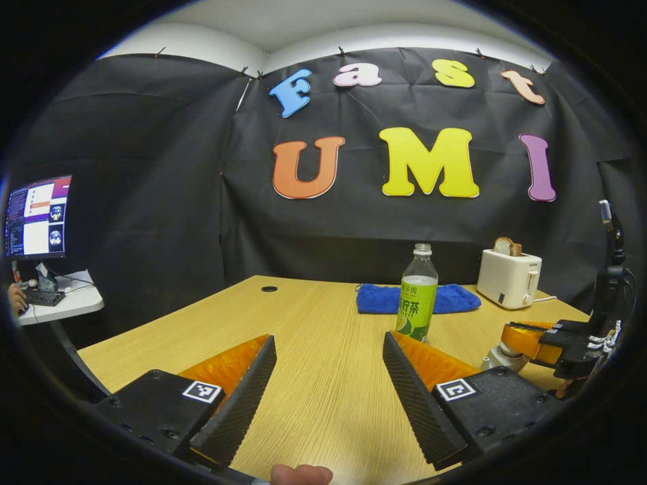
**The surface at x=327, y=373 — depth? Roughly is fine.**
26 centimetres

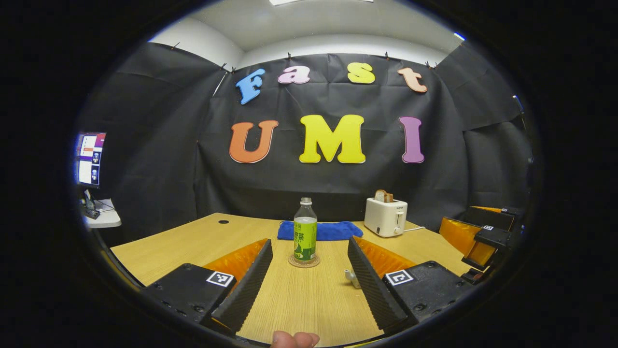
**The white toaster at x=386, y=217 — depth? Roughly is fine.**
51 centimetres

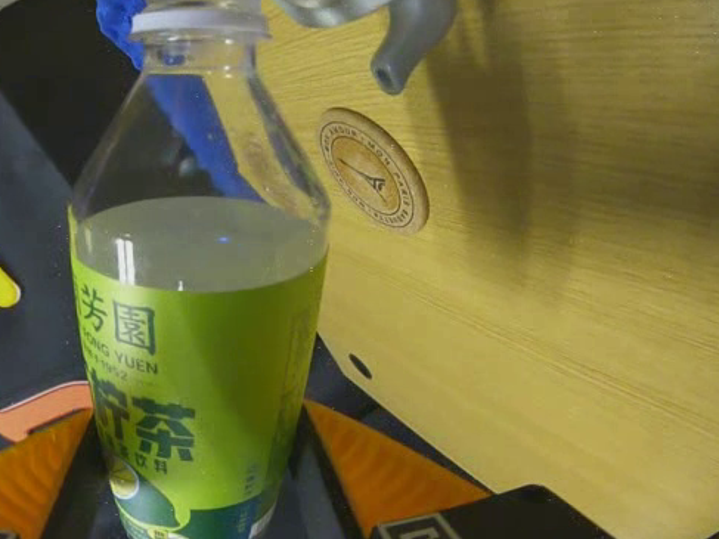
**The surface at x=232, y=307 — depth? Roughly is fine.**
9 centimetres

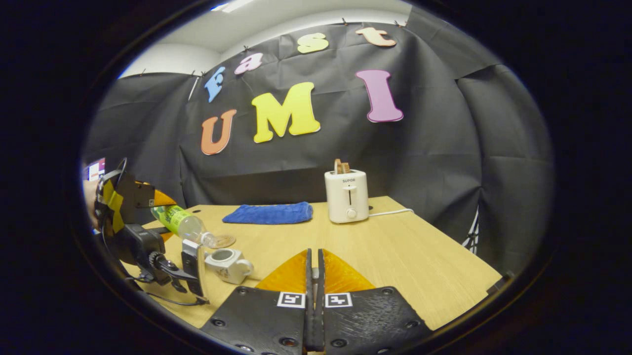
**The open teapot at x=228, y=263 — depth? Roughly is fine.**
18 centimetres

